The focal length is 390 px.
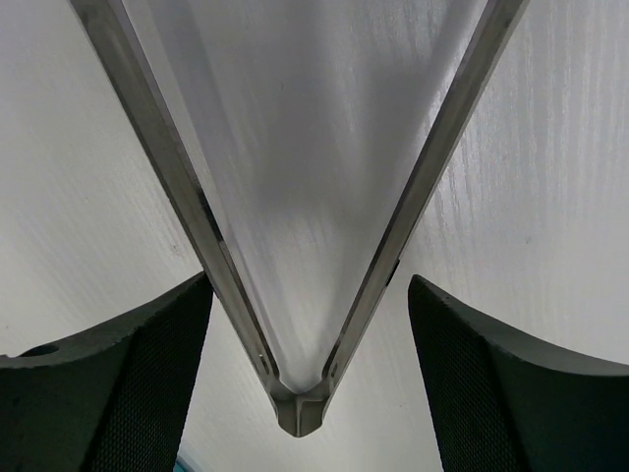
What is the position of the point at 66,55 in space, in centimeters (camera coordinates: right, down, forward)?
(-8.0, -5.8, 12.2)

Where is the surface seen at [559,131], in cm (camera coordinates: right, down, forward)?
(8.3, -3.6, 13.0)

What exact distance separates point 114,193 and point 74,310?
72 millimetres

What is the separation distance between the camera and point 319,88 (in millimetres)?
125

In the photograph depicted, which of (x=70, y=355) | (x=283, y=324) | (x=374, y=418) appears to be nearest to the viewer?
(x=70, y=355)

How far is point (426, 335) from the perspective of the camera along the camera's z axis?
0.13 m

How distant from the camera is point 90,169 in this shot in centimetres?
14.3

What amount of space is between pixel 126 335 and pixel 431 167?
0.359ft

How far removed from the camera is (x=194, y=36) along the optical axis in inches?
4.65

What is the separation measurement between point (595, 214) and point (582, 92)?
0.05 meters

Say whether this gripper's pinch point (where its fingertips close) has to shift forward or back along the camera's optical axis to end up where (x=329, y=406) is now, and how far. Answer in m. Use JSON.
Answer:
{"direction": "forward", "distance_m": 0.064}

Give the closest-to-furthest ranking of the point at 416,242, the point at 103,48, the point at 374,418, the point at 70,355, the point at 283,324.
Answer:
the point at 70,355 → the point at 103,48 → the point at 416,242 → the point at 283,324 → the point at 374,418

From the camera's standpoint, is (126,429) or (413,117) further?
(413,117)

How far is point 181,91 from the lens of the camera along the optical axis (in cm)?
12.7

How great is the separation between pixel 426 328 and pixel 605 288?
9.5cm

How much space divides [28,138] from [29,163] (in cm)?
1.0

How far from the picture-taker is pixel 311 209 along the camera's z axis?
0.15 metres

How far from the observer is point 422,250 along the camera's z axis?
0.514 feet

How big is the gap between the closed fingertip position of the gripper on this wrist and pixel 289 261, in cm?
1.7

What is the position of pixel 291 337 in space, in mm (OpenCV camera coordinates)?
(-12, 49, 186)

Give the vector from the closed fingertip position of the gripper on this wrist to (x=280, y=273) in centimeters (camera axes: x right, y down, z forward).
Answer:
(-1.2, -0.2, 1.6)

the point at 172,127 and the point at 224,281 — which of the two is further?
the point at 224,281

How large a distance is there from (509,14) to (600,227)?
90 mm

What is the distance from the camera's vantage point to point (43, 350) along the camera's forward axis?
0.08 metres

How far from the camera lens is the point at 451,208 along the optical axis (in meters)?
0.15

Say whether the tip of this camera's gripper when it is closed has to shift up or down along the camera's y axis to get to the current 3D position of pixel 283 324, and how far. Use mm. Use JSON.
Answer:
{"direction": "down", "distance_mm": 24}

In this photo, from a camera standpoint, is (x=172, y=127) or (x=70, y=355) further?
(x=172, y=127)
